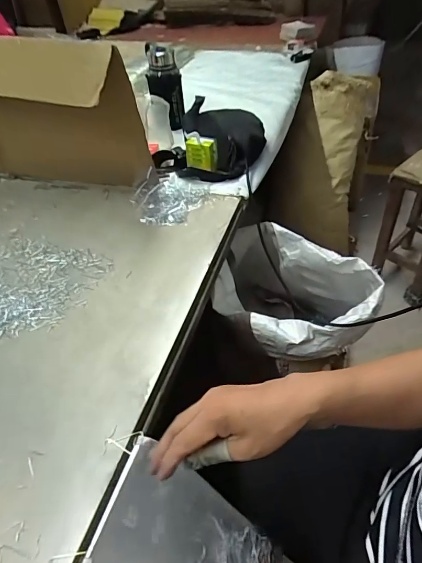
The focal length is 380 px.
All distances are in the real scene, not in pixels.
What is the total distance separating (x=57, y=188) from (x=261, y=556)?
72.8cm

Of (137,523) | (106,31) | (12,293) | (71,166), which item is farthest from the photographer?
(106,31)

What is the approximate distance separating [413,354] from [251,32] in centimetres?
243.3

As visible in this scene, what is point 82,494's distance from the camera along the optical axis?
0.361 m

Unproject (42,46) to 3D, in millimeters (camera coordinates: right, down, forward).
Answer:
(-249, -351, 572)

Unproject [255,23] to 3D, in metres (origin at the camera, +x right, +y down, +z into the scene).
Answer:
(0.285, -1.623, 2.307)

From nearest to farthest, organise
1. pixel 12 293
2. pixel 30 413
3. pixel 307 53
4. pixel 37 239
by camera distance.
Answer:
1. pixel 30 413
2. pixel 12 293
3. pixel 37 239
4. pixel 307 53

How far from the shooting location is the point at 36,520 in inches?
13.82

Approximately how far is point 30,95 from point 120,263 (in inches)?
12.21

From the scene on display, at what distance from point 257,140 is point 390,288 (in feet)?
3.399

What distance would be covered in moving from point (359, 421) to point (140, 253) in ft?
1.302

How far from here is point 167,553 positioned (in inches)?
14.27

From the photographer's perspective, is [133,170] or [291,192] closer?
[133,170]

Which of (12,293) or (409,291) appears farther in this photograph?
(409,291)

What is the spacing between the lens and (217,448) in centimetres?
32.9

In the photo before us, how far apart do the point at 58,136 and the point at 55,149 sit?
5.0 centimetres

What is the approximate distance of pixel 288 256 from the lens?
0.773 metres

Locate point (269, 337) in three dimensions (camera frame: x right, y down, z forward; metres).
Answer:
(0.104, 0.098, 0.656)

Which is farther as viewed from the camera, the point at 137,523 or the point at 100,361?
the point at 100,361

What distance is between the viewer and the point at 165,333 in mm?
493

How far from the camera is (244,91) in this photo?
3.977 feet

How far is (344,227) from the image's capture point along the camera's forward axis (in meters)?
1.707

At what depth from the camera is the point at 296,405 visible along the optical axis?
1.074 ft
